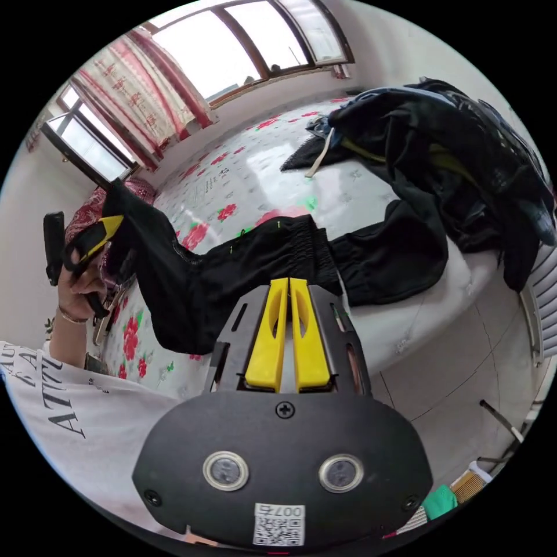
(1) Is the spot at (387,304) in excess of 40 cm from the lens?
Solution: no
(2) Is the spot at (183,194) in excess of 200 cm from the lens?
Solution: no
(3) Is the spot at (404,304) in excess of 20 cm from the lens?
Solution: yes
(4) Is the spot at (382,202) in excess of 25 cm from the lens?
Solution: yes
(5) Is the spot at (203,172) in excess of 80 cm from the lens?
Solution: yes
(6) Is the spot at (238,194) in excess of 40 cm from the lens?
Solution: yes
